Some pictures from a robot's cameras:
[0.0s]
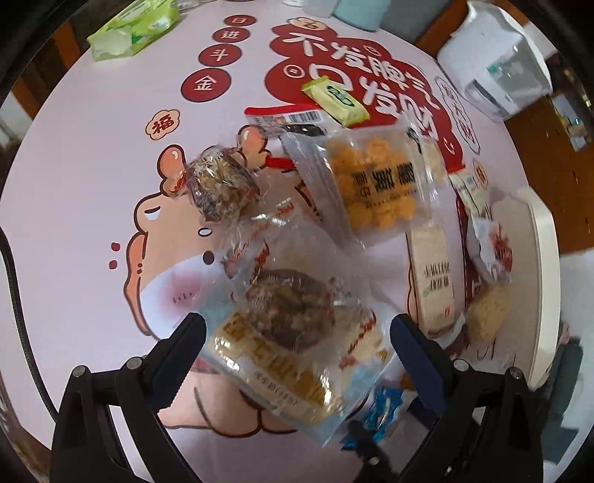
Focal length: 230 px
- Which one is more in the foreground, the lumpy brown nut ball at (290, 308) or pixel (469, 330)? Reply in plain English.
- The nearer to the camera, of the lumpy brown nut ball at (290, 308) and pixel (469, 330), is the lumpy brown nut ball at (290, 308).
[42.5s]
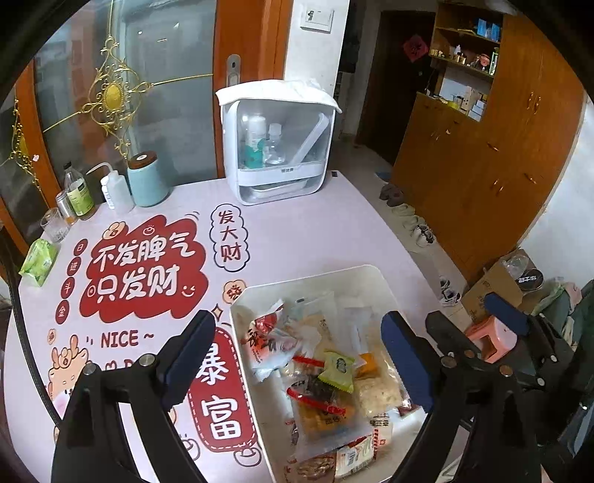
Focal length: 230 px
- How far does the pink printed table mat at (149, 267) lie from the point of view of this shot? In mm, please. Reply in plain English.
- In this image, the depth of the pink printed table mat at (149, 267) is roughly 417mm.
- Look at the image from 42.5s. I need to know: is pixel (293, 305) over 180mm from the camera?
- yes
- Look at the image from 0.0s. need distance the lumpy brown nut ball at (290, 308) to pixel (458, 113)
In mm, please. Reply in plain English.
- From the lumpy brown nut ball at (290, 308) to pixel (458, 113) it is 497mm.
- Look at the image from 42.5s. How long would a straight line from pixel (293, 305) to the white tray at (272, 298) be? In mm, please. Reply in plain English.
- As the crow flies, pixel (293, 305) to the white tray at (272, 298) is 41mm.
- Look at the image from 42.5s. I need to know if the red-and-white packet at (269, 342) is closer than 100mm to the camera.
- no
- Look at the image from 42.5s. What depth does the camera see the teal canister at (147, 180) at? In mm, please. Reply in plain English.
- The camera sees the teal canister at (147, 180) at a depth of 492mm.
